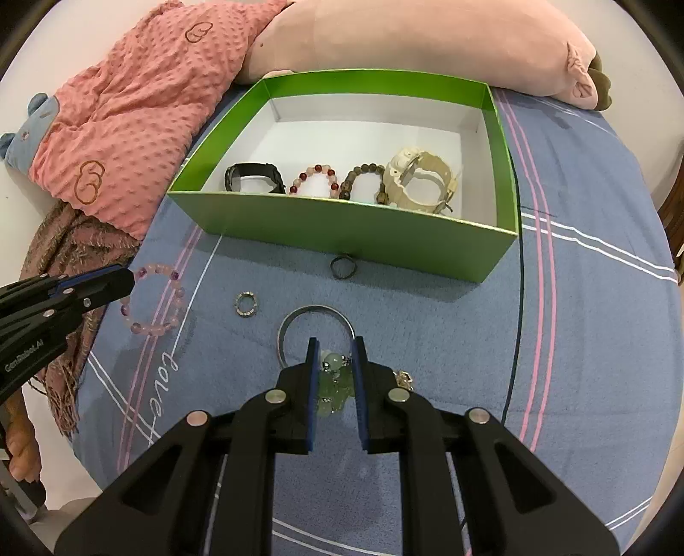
Point (288, 393) or point (309, 74), farther from camera?
Point (309, 74).

For this image, is the camera closer to point (248, 215) or not, when compared with point (280, 167)?
Yes.

Tell me the distance between the camera and point (177, 214).
~0.286 m.

Range to point (478, 76)?
~0.267 m.

